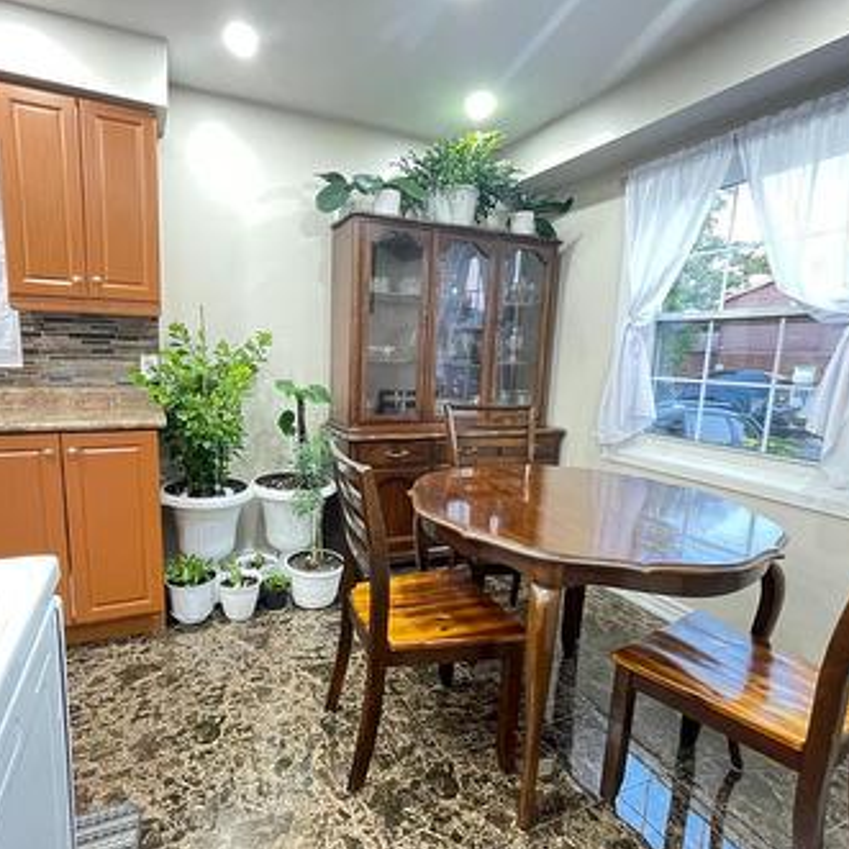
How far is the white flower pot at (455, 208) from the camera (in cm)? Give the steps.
Opposite edges: (427, 204), (477, 204)
Physical size ≈ 27.1 cm
Apparent size = 477 - 427 = 50 px
Focal length ≈ 540 px
Depth = focal length × physical size / apparent size = 540 × 27.1 / 50 = 292.7 cm
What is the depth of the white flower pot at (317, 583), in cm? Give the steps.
Opposite edges: (314, 549), (314, 610)
Physical size ≈ 29.3 cm
Apparent size = 610 - 549 = 61 px
Depth = focal length × physical size / apparent size = 540 × 29.3 / 61 = 259.4 cm
